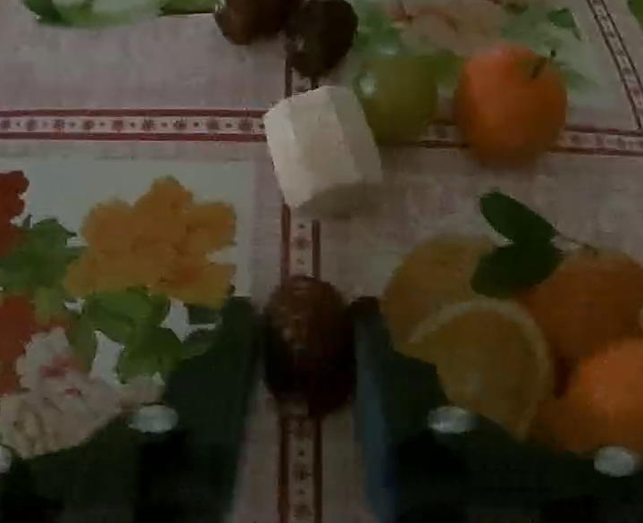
[request] Please report the distance between the lens and the spot at pixel 271,180. Measure in cm. No need to be exact. Write numbers in words.
[reply] Fourteen centimetres
[request] Tell me the distance from the viewpoint to the spot at pixel 376,128. Measure in cm. No need to be exact. Write numbers in words.
[reply] Fourteen centimetres
[request] Say the depth of the dark date at 305,343. Measure in cm. No need to be exact. Write numbers in words.
[reply] Eleven centimetres
[request] Camera-to-spot at pixel 304,485 range? Measure in cm. No need to be exact. Write numbers in words.
[reply] Twelve centimetres
[request] I need to know which is nearer the camera, the spot at pixel 127,38 or the spot at pixel 275,167.
[reply] The spot at pixel 275,167
[request] So is the spot at pixel 352,366 further from the camera than 4.9 centimetres, would you say? (Y/N)
[reply] Y
[request] How far is the spot at pixel 296,327 from me, looking through this camera? Measure in cm. No need to be exact. Write numbers in words.
[reply] Eleven centimetres
[request] Checking: how far is the dark date at 305,343 from the spot at pixel 376,128? Measure in cm. No need to be exact. Write numbers in words.
[reply] Six centimetres
